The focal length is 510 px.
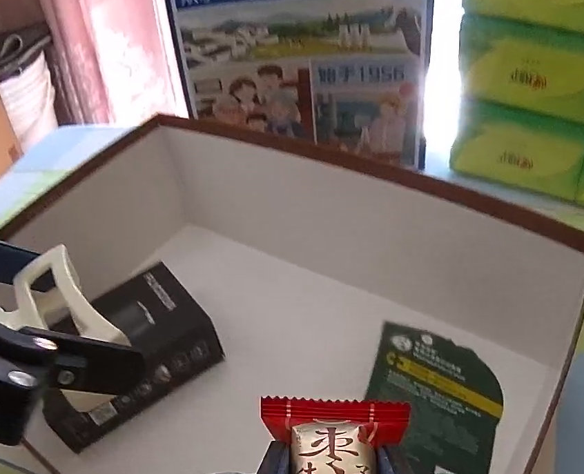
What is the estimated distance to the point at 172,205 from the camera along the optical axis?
0.43 metres

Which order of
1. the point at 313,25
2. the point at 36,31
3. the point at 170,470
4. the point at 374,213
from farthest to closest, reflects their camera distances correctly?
1. the point at 36,31
2. the point at 313,25
3. the point at 374,213
4. the point at 170,470

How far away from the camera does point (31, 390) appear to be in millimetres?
109

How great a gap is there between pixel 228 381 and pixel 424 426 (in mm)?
131

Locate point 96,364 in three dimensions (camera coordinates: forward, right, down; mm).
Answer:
(144, -59, 36)

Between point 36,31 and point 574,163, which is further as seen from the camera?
point 36,31

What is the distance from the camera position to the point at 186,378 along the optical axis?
32.3cm

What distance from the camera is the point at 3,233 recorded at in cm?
30.7

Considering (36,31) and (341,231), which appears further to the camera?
(36,31)

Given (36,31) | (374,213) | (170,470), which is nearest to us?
(170,470)

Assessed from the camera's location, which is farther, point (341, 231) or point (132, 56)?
point (132, 56)

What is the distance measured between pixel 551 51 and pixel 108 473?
455mm

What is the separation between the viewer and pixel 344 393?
307mm

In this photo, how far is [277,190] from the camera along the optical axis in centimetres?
36.7

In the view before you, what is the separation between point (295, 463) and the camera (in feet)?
0.37

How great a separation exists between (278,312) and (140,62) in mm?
1314

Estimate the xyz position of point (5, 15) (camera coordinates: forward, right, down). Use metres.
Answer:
(1.417, -0.944, -0.775)

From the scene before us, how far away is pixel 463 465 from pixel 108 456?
8.45 inches

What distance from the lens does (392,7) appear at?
39.2 centimetres

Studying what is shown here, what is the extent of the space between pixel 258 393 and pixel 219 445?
0.04 m

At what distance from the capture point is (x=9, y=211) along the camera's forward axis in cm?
50.1

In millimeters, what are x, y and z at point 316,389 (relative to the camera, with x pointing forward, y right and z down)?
(312, 15, 95)

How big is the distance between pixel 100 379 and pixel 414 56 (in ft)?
1.23
